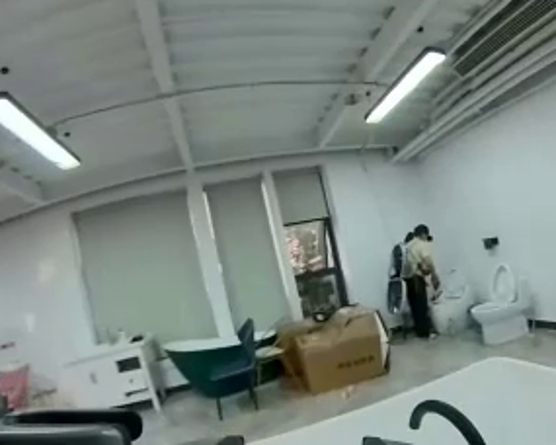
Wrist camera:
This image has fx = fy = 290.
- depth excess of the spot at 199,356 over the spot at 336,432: 1.83 m
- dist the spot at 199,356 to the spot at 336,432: 2.17 m
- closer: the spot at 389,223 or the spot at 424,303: The spot at 424,303
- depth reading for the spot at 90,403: 2.61 m
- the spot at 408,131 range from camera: 4.19 m
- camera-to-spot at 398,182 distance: 4.35 m
